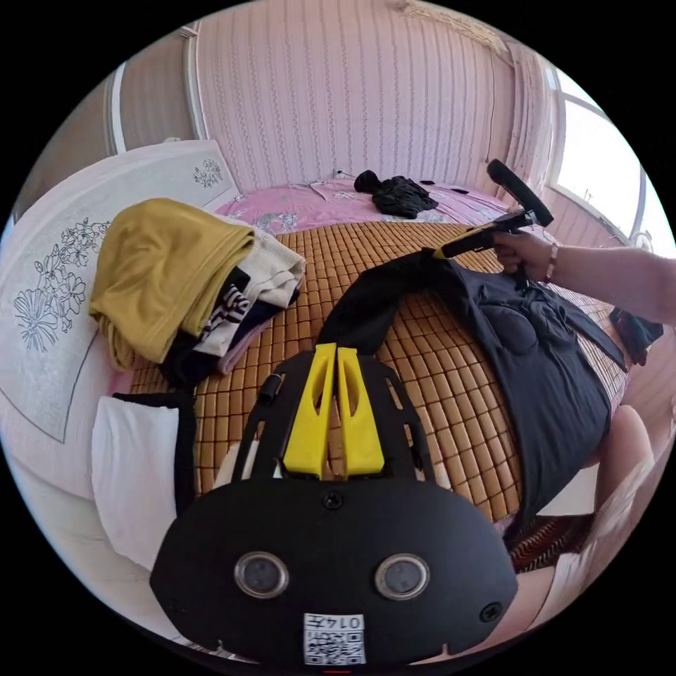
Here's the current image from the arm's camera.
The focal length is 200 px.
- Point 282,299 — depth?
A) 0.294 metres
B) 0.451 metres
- A)
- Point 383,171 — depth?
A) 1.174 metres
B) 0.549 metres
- A)
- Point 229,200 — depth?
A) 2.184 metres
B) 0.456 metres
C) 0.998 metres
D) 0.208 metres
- C)
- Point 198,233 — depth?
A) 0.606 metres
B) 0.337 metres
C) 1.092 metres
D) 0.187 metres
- D)
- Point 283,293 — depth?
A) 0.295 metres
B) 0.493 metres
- A)
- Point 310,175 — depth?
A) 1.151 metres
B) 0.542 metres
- A)
